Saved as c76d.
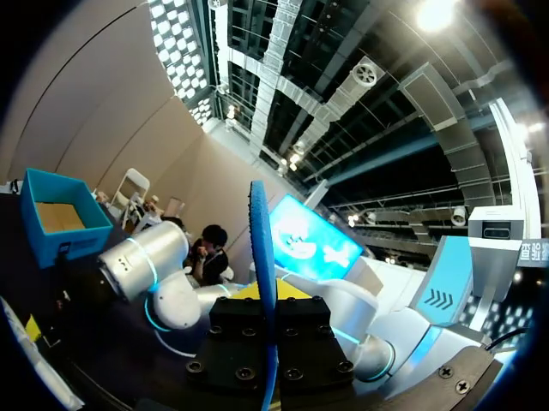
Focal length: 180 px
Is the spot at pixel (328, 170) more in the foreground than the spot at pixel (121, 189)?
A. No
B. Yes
A.
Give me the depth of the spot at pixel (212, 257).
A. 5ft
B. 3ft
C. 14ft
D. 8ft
A.
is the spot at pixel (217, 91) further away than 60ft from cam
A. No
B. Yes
A.
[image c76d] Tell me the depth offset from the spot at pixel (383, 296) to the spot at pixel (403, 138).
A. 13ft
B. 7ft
B.
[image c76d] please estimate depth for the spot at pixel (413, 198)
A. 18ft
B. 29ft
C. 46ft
A.
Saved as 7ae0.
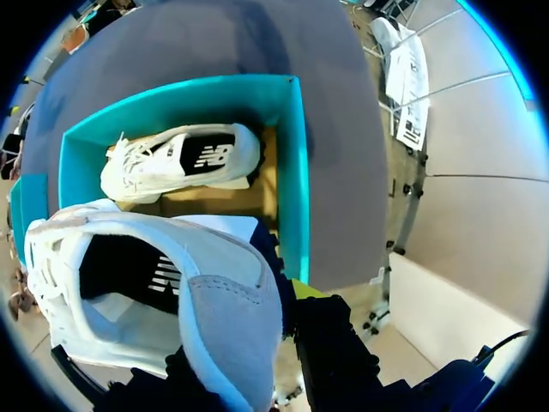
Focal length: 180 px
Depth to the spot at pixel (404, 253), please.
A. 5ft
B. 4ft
B.
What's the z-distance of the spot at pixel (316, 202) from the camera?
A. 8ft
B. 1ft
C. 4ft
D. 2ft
B.
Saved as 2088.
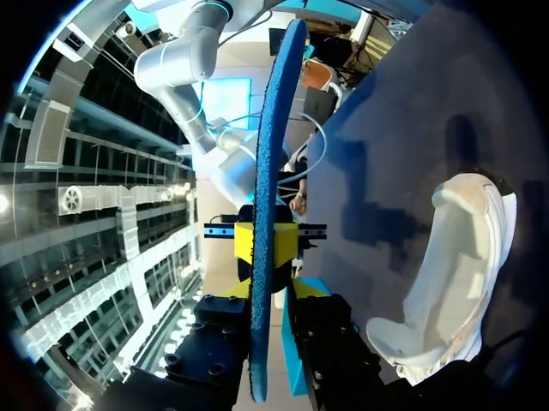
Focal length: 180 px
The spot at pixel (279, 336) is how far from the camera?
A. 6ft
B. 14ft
A.
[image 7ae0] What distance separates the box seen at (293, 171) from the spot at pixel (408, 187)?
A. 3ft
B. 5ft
B.
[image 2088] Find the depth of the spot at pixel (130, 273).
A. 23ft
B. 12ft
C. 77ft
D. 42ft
B.
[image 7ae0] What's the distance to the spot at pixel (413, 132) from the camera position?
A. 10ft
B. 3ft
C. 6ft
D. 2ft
B.
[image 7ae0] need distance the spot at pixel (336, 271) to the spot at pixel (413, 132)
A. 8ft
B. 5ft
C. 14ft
B.
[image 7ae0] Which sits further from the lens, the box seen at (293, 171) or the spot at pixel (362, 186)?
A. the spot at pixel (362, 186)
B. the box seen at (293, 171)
A.
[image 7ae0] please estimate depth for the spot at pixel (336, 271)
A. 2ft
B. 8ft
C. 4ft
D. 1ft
D.
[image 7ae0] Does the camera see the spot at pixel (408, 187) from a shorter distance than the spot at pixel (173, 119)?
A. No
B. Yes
A.
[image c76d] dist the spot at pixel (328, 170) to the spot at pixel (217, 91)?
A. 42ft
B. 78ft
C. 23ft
C.
